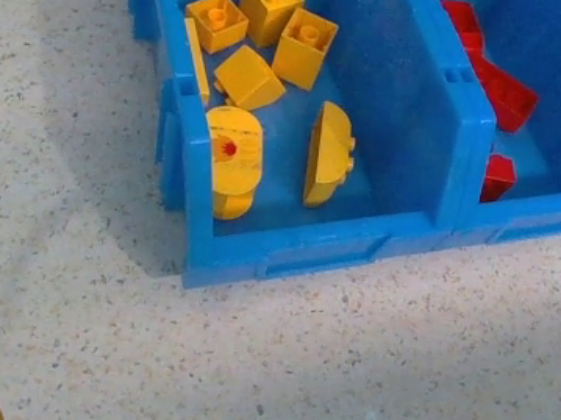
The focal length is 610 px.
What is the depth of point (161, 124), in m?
0.31
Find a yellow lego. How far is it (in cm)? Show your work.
Pixel: (266, 74)
Edge pixels: (228, 60), (267, 104)
Span in the image = √((267 − 228)² + (104 − 60)²) = 59 px
Physical span ≈ 4.0 cm
Distance from the camera = focal length × physical span / span in the image = 610 × 4.0 / 59 = 41.4 cm
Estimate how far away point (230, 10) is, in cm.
43.1
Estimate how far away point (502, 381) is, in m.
0.37
